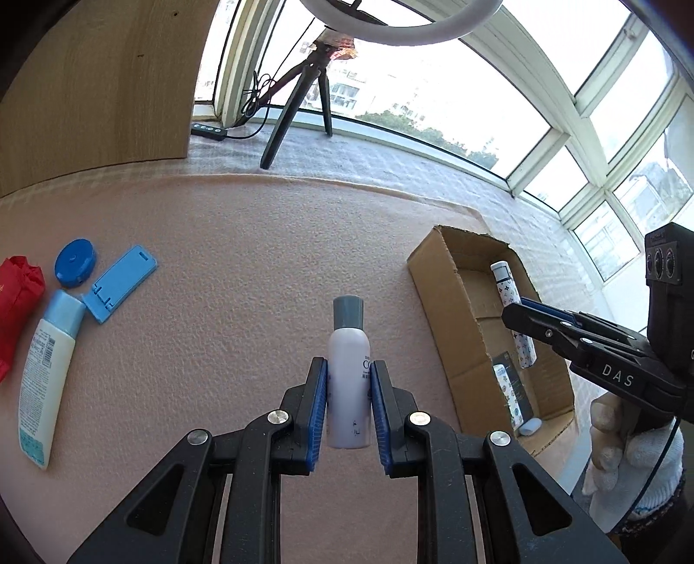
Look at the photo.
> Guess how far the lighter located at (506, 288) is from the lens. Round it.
The distance between the camera and the lighter located at (506, 288) comes out to 7 inches.
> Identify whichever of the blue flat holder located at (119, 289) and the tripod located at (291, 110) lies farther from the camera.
Of the blue flat holder located at (119, 289) and the tripod located at (291, 110), the one farther from the camera is the tripod.
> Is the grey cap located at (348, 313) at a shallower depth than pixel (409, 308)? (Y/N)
Y
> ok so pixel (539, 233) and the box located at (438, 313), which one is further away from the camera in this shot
Between pixel (539, 233) and the box located at (438, 313), the more distant from the lens is pixel (539, 233).
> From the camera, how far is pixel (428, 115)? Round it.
The distance between the camera and pixel (428, 115) comes out to 20 inches.
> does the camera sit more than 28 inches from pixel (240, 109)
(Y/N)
N
